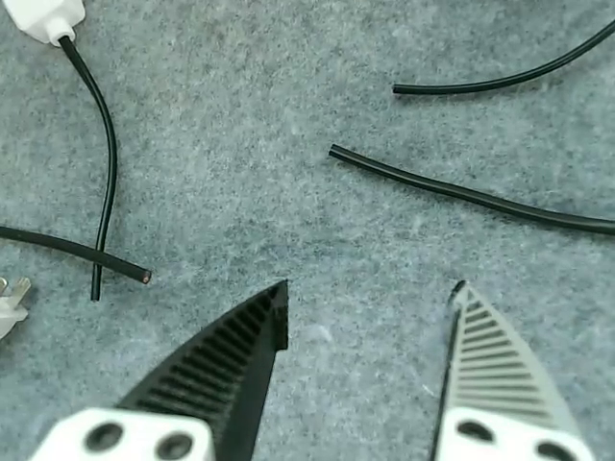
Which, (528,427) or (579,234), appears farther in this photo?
(579,234)

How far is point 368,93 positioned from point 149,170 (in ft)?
0.33

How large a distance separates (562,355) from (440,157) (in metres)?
0.08

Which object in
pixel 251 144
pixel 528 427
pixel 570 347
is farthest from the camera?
pixel 251 144

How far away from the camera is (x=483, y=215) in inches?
6.37

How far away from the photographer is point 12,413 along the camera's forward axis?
19.8cm

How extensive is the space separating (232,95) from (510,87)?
0.11 meters

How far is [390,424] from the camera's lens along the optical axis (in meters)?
0.16

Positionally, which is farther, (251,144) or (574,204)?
(251,144)

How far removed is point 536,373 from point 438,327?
72 millimetres

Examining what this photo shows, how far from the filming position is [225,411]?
82mm

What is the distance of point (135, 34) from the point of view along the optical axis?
199 millimetres

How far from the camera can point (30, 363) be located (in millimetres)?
198

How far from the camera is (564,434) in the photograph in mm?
74

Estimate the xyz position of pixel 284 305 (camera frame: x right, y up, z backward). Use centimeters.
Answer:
(-0.6, -2.0, -11.9)

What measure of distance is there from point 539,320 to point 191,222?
140 millimetres

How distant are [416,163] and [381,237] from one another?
3.2 cm

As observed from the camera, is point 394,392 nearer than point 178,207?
Yes

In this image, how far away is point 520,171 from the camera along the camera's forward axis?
0.16 metres

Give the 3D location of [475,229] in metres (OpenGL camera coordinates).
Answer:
(0.063, 0.001, -0.162)

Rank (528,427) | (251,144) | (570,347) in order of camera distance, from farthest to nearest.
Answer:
1. (251,144)
2. (570,347)
3. (528,427)

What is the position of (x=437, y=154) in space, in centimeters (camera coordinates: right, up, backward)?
(5.0, 3.0, -16.7)

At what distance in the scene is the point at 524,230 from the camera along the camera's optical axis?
159mm
